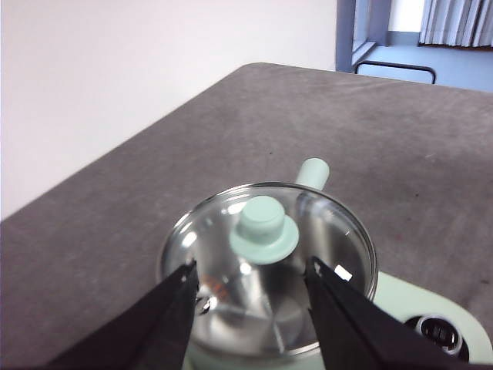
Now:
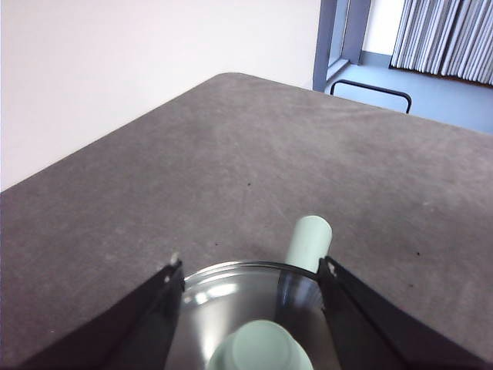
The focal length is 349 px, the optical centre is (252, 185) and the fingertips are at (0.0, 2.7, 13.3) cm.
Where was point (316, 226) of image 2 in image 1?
[316, 164]
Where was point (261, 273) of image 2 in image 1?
[272, 191]
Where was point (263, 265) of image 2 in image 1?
[272, 187]
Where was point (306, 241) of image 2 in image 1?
[307, 175]
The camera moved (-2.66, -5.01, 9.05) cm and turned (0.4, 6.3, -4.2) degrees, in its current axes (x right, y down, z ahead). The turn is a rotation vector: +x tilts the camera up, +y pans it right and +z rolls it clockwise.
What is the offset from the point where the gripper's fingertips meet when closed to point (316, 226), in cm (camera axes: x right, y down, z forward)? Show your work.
Match in image 1: (316, 164)
Lens distortion: small
Without the rotation = (316, 164) rotated by (-0.4, -6.3, 4.2) degrees = (278, 170)
Parallax in y = 170 - 226 = -56 px
Pixels from centre = 170 - 185 = -15 px
Depth = (focal length * move down - pixels from centre * move ahead) / parallax = (349 * (-5.01) - (-15) * 9.05) / (-56) = (-1748.49 - (-135.75)) / (-56) = -1612.74 / (-56) = 28.8 cm
Right of the camera = (x - centre x) * depth / focal length = (316 - 252) * 28.8 / 349 = 5.3 cm
Down from the camera = (y - centre y) * depth / focal length = (226 - 185) * 28.8 / 349 = 3.4 cm
Offset = (right, down, depth) - fingertips = (5.3, 3.4, 28.8) - (0.0, 2.7, 13.3) = (5.3, 0.7, 15.5) cm
Would the fingertips close on that exact spot? no
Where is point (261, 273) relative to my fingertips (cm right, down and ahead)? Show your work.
Match in image 1: (272, 191)
Lens distortion: small
Without the rotation = (272, 191) rotated by (-0.4, -6.3, 4.2) degrees = (233, 193)
Parallax in y = 193 - 273 = -80 px
Pixels from centre = 193 - 185 = 8 px
Depth = (focal length * move down - pixels from centre * move ahead) / parallax = (349 * (-5.01) - 8 * 9.05) / (-80) = (-1748.49 - 72.4) / (-80) = -1820.89 / (-80) = 22.8 cm
Right of the camera = (x - centre x) * depth / focal length = (261 - 252) * 22.8 / 349 = 0.6 cm
Down from the camera = (y - centre y) * depth / focal length = (273 - 185) * 22.8 / 349 = 5.7 cm
Offset = (right, down, depth) - fingertips = (0.6, 5.7, 22.8) - (0.0, 2.7, 13.3) = (0.6, 3.0, 9.5) cm
Would the fingertips close on that exact spot? no
